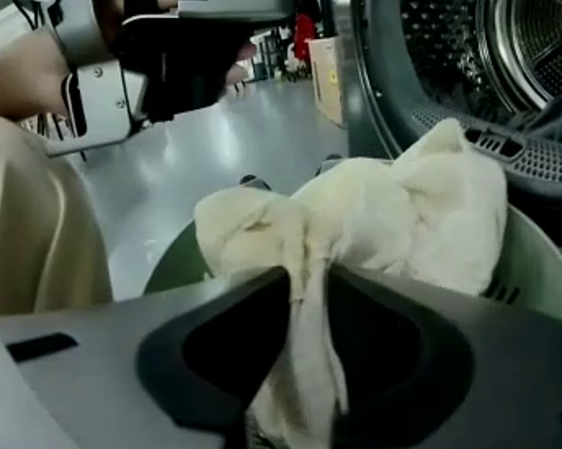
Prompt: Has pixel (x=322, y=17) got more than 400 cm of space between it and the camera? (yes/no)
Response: no

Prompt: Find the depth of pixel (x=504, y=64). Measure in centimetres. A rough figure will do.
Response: 38 cm

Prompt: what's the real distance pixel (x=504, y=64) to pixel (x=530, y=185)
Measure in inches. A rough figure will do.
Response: 21 in

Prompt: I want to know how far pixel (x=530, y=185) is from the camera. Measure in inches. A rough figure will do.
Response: 7 in

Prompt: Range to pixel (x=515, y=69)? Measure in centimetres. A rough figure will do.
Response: 37 cm

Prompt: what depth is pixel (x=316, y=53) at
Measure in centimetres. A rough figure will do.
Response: 119 cm

